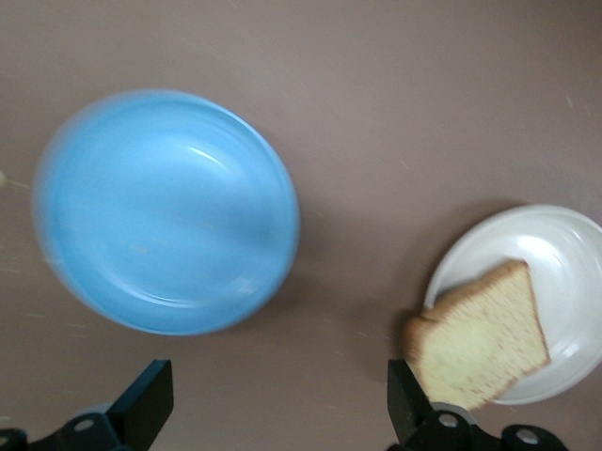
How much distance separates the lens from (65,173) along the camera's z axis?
0.286 meters

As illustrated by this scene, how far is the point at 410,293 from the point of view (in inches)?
13.98

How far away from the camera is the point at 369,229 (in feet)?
1.103

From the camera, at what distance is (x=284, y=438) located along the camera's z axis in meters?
0.377

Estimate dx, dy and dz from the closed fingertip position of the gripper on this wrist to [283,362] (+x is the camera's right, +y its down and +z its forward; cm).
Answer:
(-1.0, 6.8, 19.3)

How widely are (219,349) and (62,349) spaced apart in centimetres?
14.4

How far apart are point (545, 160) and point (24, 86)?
45.0cm

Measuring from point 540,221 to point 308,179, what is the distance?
220 millimetres

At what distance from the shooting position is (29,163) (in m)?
0.298

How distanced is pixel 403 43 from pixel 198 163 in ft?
0.651

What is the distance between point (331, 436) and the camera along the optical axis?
1.251 ft

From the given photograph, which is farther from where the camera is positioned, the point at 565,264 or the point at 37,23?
the point at 565,264

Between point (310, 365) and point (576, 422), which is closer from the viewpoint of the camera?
point (310, 365)

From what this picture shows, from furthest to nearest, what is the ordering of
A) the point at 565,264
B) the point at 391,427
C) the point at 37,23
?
the point at 391,427, the point at 565,264, the point at 37,23

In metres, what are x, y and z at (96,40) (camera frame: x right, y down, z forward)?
(-0.163, -0.148, 0.283)

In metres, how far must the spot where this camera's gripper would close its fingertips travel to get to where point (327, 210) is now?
0.185

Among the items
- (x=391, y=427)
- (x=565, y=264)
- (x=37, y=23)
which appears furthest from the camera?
(x=391, y=427)

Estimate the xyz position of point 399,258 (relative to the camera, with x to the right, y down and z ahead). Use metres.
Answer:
(0.090, 0.028, 0.345)

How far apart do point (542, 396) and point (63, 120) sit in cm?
51.9

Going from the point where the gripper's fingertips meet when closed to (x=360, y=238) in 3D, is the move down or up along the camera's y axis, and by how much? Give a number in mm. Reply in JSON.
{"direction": "up", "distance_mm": 54}

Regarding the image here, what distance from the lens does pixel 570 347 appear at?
37.4 cm

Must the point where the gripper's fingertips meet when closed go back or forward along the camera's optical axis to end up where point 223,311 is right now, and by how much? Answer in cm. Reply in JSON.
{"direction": "forward", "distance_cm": 16.0}

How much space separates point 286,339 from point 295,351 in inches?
0.65

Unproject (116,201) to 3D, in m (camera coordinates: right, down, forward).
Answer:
(-0.157, -0.023, 0.303)

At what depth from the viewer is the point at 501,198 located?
1.121 ft

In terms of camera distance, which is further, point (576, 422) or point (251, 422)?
point (576, 422)

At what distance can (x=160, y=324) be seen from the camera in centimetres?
32.1
